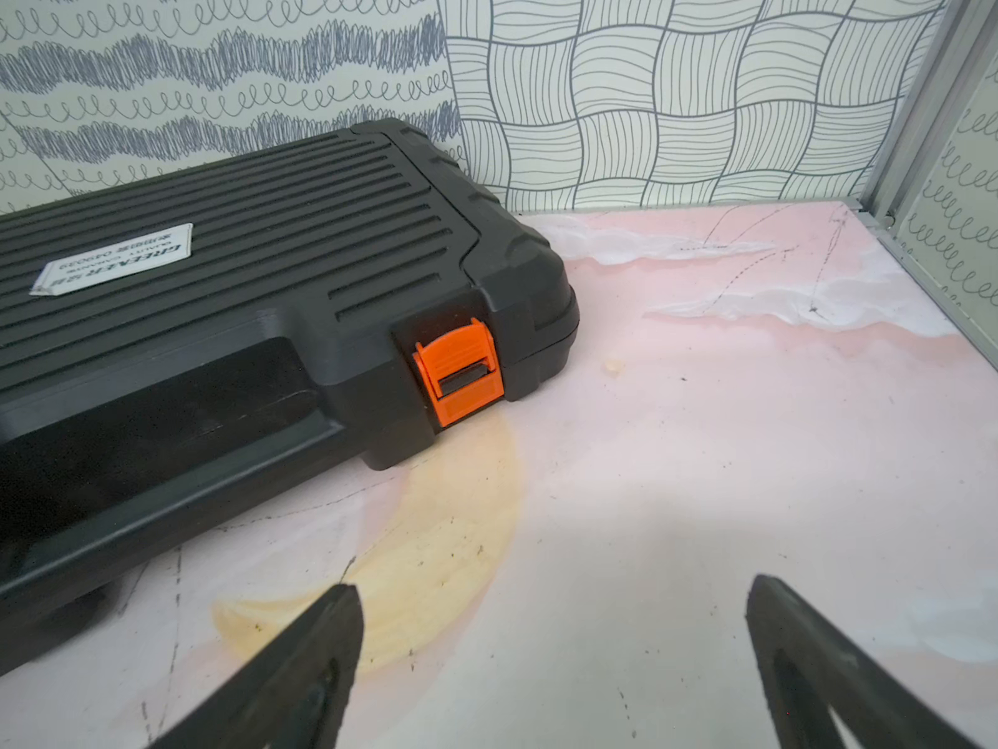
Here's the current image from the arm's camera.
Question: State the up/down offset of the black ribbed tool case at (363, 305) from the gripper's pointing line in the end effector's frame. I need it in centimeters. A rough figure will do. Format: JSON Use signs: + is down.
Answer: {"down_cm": -3}

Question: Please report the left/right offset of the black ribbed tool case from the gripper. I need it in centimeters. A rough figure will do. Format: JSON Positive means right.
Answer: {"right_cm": -9}

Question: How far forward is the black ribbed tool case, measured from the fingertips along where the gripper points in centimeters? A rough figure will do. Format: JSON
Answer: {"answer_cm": 12}

